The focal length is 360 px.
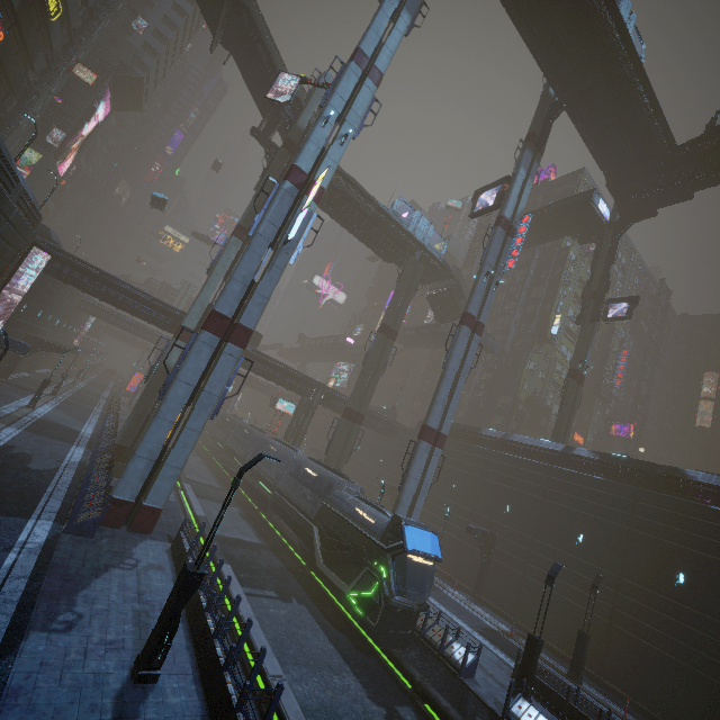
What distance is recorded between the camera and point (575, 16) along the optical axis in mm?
26250

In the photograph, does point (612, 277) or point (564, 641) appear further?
point (612, 277)

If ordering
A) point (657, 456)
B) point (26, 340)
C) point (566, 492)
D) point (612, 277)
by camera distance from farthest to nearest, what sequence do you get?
point (657, 456)
point (612, 277)
point (26, 340)
point (566, 492)

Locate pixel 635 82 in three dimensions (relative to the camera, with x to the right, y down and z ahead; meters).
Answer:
(21.98, -22.16, 28.77)

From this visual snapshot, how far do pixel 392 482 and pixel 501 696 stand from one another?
28743mm

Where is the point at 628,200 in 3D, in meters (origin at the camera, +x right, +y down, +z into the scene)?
(27.60, -16.37, 37.03)

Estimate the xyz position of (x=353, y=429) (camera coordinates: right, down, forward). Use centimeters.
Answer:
(-58, 649, 3375)

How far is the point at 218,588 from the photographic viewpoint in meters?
15.6

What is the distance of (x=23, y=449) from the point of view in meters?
19.5

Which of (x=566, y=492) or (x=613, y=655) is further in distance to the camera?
(x=566, y=492)

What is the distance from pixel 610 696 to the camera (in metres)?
19.6

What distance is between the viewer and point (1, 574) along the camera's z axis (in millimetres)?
9891

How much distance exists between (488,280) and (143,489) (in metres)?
26.5

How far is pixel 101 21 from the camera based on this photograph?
4109 centimetres

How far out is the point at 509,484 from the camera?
32125 mm

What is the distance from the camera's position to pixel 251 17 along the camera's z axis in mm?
29484

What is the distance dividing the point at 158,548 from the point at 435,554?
12234mm

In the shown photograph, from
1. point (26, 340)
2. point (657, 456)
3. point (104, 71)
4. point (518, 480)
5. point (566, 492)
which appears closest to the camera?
point (566, 492)

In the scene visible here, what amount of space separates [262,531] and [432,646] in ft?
47.6

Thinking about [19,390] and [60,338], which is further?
[60,338]

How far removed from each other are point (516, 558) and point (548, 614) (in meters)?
3.97

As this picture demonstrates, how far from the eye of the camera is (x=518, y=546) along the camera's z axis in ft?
95.9

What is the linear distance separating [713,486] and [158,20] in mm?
86397
